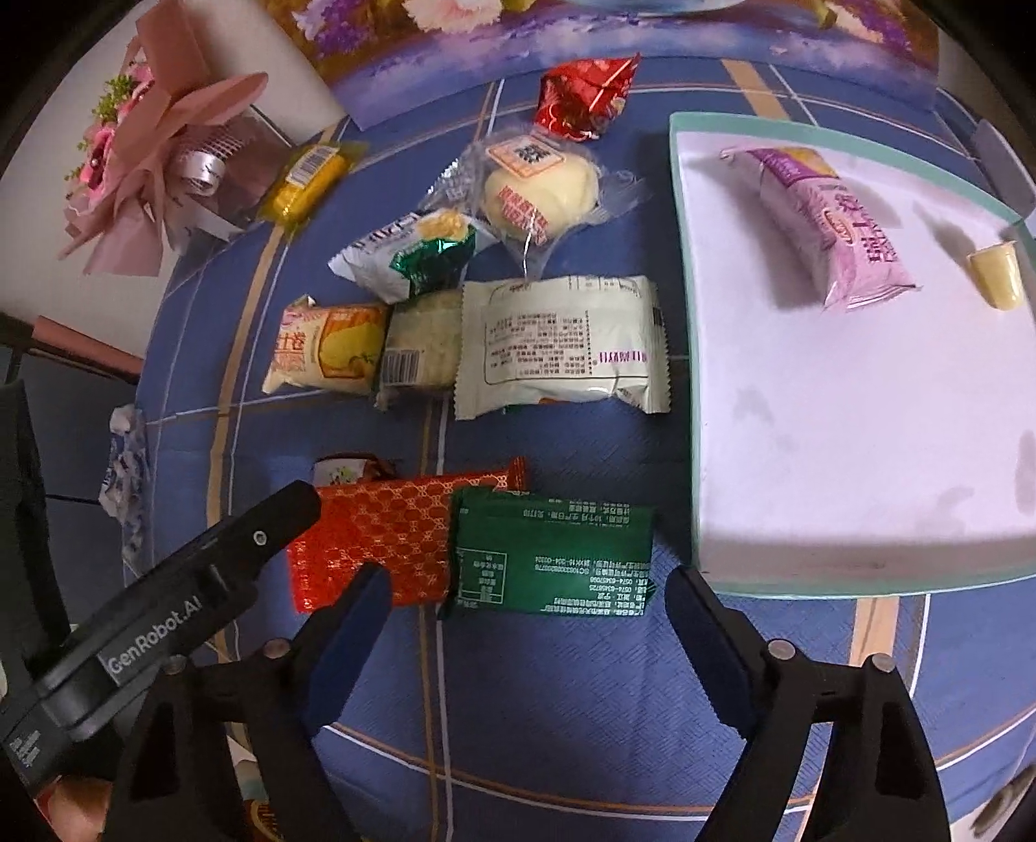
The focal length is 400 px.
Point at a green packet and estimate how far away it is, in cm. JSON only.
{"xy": [530, 554], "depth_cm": 13.3}
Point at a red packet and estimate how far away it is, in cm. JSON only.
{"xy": [394, 524], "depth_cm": 16.0}
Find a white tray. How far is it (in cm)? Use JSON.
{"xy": [865, 448], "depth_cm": 12.1}
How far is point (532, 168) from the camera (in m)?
0.143
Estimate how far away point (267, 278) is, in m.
0.279
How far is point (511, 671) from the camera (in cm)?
16.0
